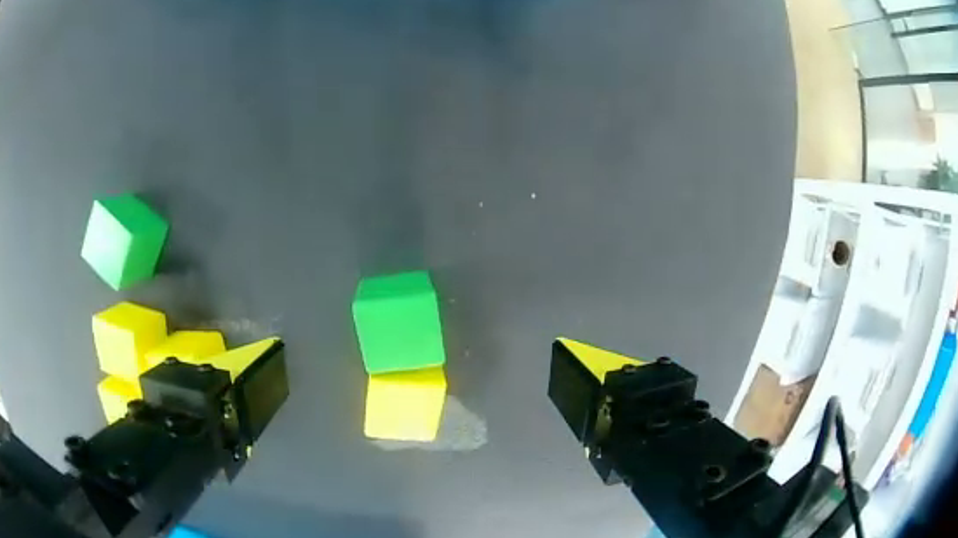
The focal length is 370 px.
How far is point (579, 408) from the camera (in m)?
0.08
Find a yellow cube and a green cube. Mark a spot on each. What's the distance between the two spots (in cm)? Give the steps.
Yellow cube: at (403, 401), depth: about 12.4 cm
Green cube: at (398, 328), depth: about 12.0 cm
Offset across the image: about 3.1 cm
Depth offset = 12.4 - 12.0 = 0.4 cm
Distance = sqrt(offset across the image^2 + depth offset^2) = sqrt(3.1^2 + 0.4^2) = 3.1 cm
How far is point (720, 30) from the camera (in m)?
0.14
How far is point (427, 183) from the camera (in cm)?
14.5
